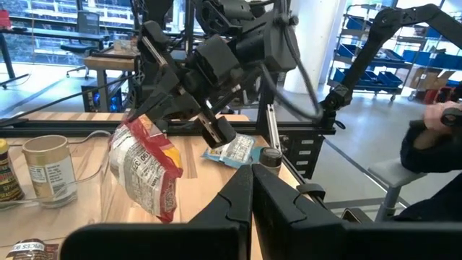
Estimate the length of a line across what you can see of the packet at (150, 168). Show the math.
Actual size ~ 7.5 cm
Edge pixels: (126, 192), (174, 146)
Size in pixels = sqrt((174 - 126)**2 + (192 - 146)**2) = 66 px
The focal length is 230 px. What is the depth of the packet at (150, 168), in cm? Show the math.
Depth = focal length * actual size / size in pixels = 230 * 7.5 / 66 = 26.1 cm
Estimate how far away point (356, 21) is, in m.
3.76
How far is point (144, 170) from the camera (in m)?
0.25
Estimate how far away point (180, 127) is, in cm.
71.1
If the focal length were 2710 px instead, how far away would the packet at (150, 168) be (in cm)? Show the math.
Depth = focal length * actual size / size in pixels = 2710 * 7.5 / 66 = 308.0 cm
